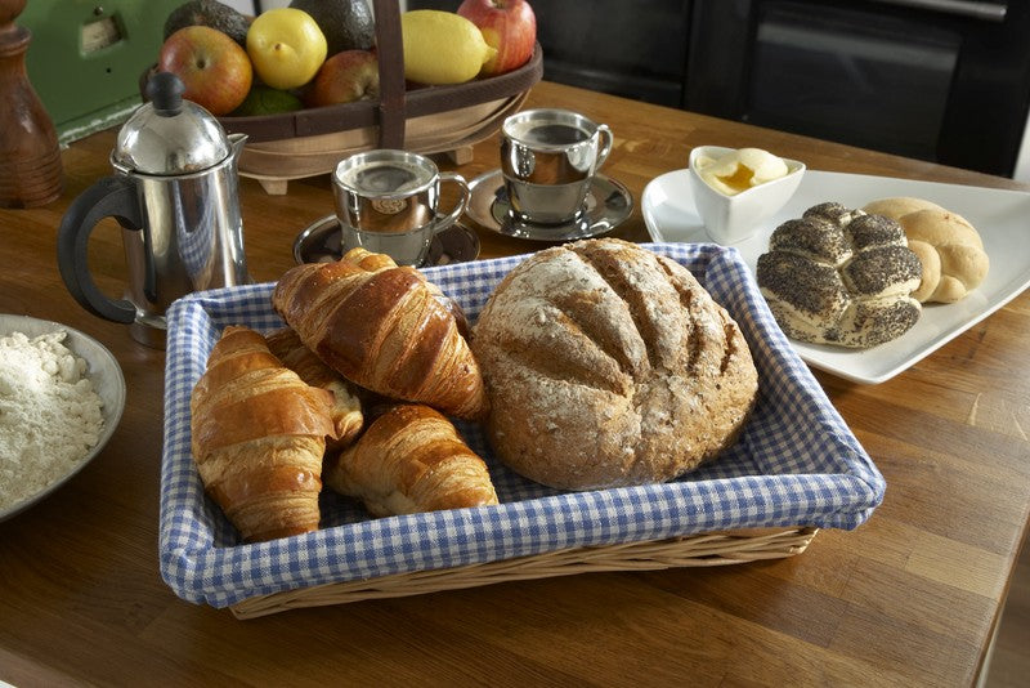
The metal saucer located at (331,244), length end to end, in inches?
Approximately 5.5 inches.
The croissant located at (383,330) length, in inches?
My estimate is 5.5 inches.
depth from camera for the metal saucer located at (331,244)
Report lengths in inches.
Its depth is about 47.8 inches.
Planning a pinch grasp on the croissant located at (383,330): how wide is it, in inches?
That'd be about 2.9 inches.
